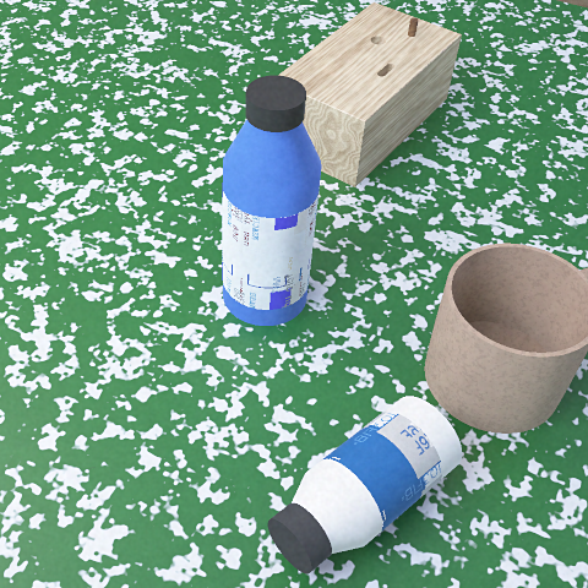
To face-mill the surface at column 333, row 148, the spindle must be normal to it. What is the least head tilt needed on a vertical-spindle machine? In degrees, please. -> 90
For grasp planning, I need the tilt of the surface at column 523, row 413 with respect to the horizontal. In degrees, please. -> 89
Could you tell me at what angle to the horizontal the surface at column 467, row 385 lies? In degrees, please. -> 89
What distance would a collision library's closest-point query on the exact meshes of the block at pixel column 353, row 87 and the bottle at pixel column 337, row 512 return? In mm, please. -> 200
